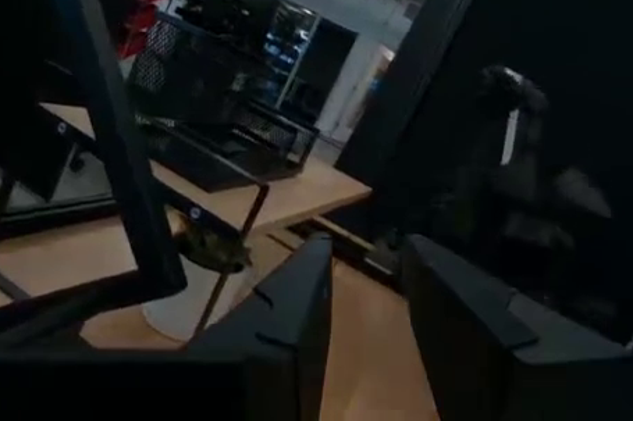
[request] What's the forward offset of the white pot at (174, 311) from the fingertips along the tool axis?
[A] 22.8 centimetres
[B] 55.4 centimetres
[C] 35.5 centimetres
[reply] A
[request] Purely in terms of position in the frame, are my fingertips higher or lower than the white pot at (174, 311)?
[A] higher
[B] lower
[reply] A
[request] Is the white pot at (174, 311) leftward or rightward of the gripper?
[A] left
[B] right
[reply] A
